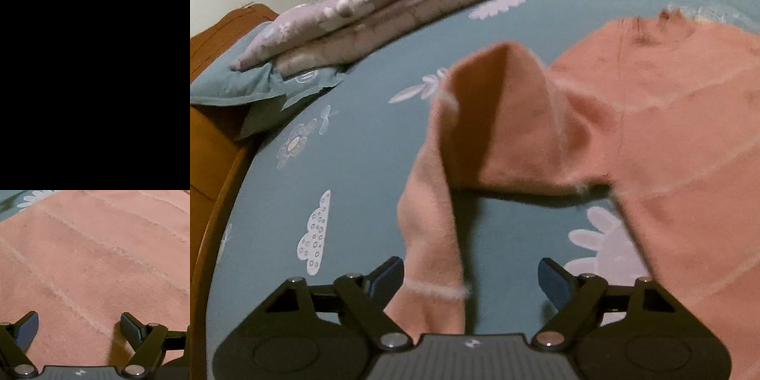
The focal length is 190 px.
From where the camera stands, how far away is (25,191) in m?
0.325

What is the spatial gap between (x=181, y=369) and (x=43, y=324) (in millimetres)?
123

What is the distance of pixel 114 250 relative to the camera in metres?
0.212

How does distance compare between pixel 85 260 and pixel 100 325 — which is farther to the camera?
pixel 85 260

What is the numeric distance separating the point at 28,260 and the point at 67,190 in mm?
182

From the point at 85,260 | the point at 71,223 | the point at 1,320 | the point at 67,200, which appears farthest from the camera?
the point at 67,200

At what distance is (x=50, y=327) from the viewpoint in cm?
15.3

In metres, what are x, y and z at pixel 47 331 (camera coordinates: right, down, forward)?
(-0.039, 0.040, 0.151)

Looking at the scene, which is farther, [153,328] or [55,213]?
[55,213]

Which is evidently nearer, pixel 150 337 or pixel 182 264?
pixel 150 337

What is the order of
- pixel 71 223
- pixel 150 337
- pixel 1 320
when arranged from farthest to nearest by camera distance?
pixel 71 223
pixel 1 320
pixel 150 337

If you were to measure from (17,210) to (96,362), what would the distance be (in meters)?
0.269

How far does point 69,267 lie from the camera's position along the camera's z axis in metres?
0.194

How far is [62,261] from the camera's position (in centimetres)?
19.9

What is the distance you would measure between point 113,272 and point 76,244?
0.059 meters

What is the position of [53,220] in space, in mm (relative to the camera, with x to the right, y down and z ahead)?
(-57, -91, 246)

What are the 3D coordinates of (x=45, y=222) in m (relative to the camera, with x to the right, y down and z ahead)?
(-0.069, -0.085, 0.241)

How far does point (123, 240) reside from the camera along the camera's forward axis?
0.737 feet

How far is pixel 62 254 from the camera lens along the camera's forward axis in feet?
0.671

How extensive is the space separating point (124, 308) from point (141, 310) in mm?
16

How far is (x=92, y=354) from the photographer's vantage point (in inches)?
5.58

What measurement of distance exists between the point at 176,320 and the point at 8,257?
190 millimetres

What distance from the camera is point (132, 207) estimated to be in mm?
277
